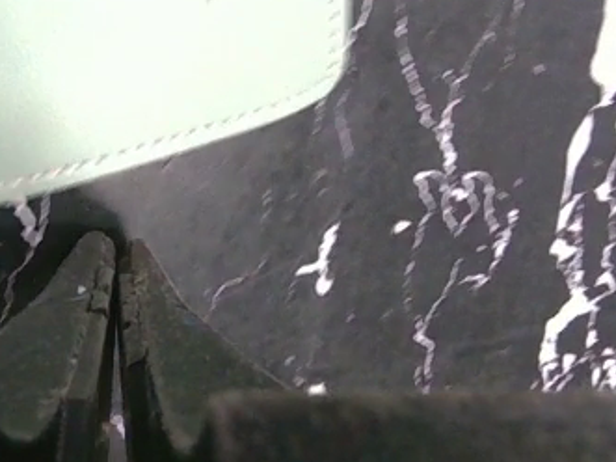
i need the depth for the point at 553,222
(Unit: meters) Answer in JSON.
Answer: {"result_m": 0.208}
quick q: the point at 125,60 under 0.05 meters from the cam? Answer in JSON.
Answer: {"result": false}
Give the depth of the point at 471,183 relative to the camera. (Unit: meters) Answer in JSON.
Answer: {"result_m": 0.188}
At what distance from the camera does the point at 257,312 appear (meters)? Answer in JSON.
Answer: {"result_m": 0.172}
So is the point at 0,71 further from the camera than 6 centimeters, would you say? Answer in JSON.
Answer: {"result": true}
